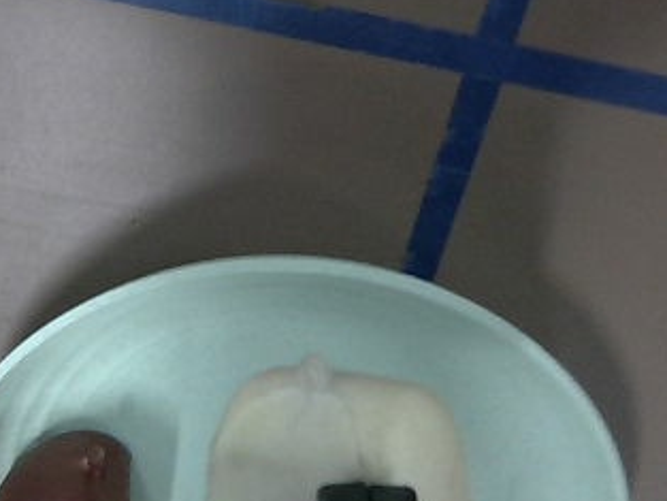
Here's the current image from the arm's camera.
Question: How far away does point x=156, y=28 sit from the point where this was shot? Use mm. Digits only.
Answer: 235

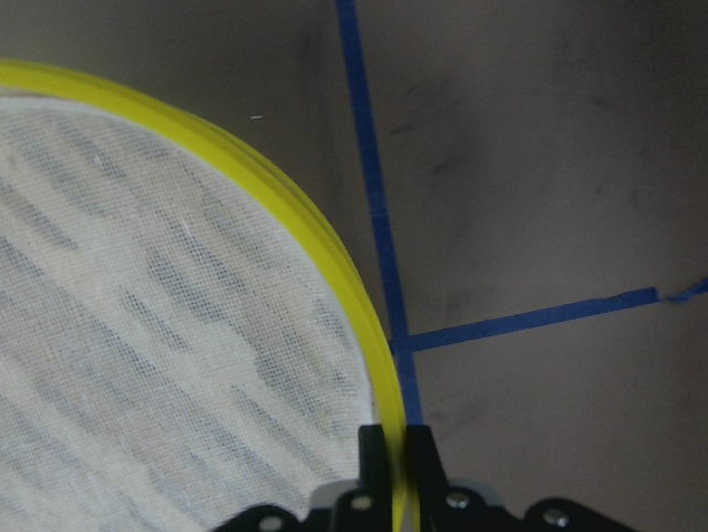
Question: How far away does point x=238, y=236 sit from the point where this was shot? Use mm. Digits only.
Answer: 203

